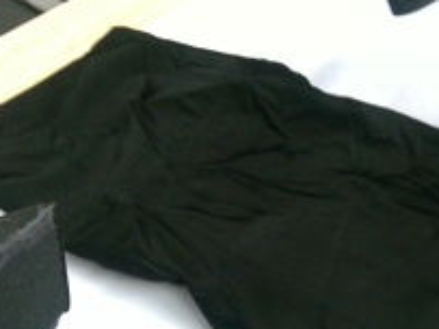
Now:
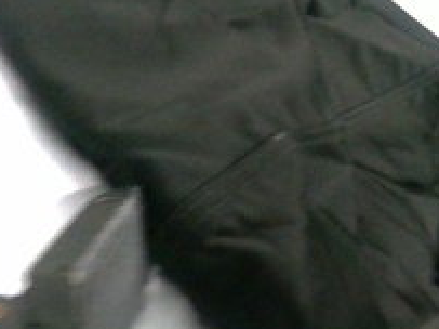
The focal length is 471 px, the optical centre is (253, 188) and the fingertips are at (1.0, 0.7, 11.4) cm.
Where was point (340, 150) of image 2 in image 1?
[166, 177]
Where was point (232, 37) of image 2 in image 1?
[111, 141]
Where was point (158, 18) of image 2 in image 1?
[74, 155]
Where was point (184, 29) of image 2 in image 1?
[85, 155]
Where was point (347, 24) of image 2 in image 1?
[173, 86]
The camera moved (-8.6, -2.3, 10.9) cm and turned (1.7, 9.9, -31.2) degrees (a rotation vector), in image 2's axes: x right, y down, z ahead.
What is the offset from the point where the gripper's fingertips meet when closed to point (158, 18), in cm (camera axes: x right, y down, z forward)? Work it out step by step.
Match in image 1: (74, 155)
Lens distortion: small
Without the rotation = (74, 155) rotated by (-1.7, -9.9, 31.2) degrees = (23, 49)
Parallax in x = 23 - 158 = -135 px
Pixels from centre = 23 - 253 = -230 px
Depth = (focal length × move right - pixels from centre × move ahead) / parallax = (471 × (-8.6) - (-230) × 10.9) / (-135) = (-4050.6 - (-2507)) / (-135) = -1543.6 / (-135) = 11.4 cm
Right of the camera = (x - centre x) × depth / focal length = (158 - 253) × 11.4 / 471 = -2.3 cm
Down from the camera = (y - centre y) × depth / focal length = (18 - 188) × 11.4 / 471 = -4.1 cm
From the fingertips = (right, down, depth) - fingertips = (-2.3, -4.1, 11.4) - (1.0, 0.7, 11.4) = (-3.3, -4.8, 0.0) cm
Would closing now pinch that exact spot? no
